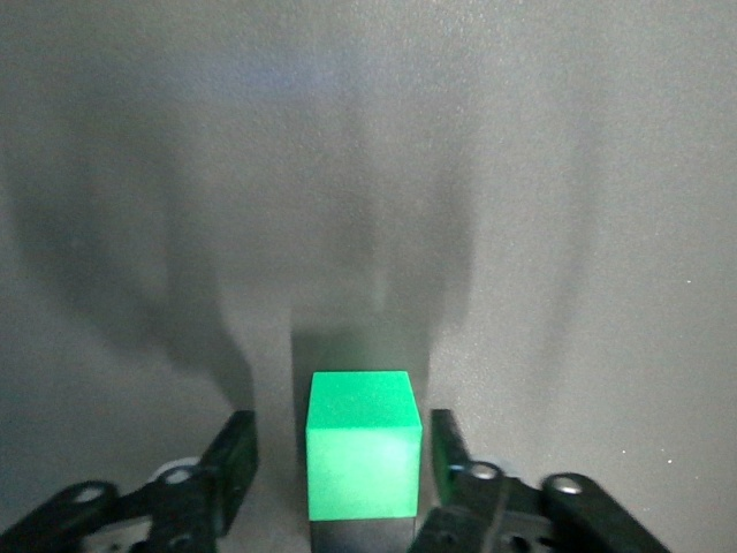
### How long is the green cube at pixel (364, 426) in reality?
about 4.8 cm

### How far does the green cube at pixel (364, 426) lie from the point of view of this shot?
about 13.3 cm

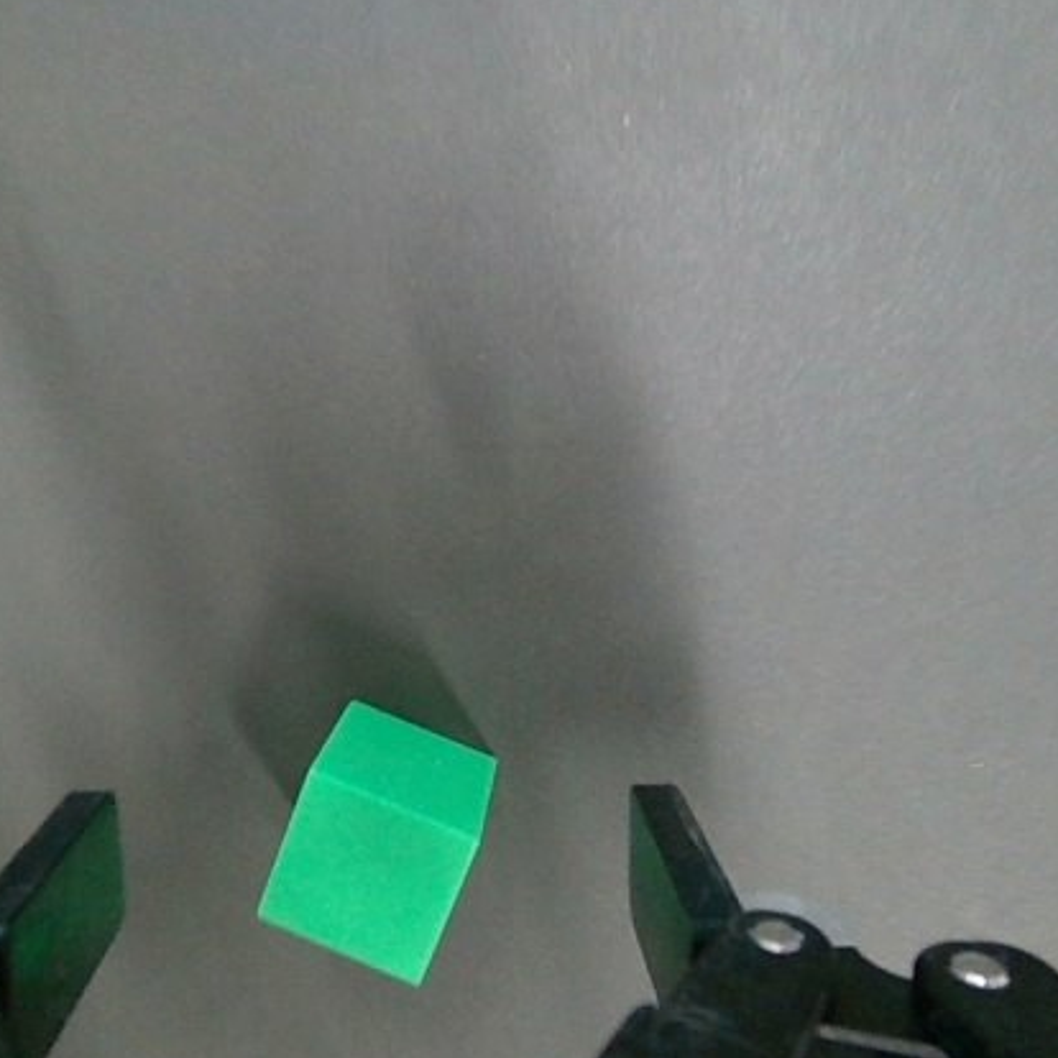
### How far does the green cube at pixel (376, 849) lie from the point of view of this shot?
about 19.0 cm

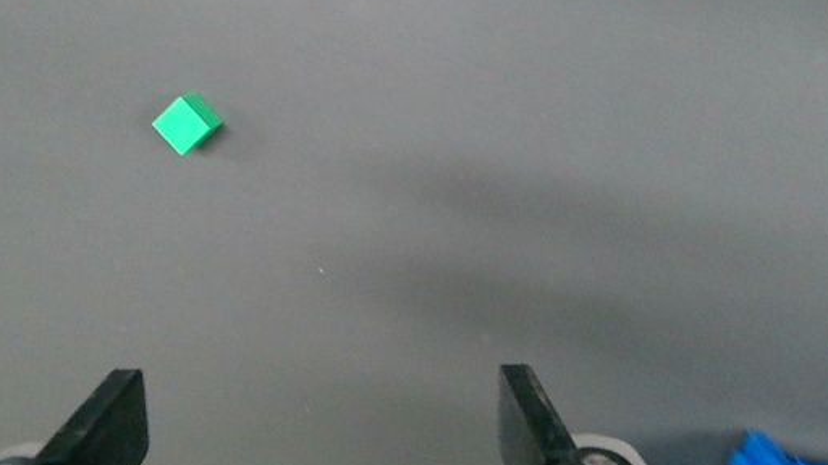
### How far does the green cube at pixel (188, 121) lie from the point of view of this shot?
about 53.4 cm

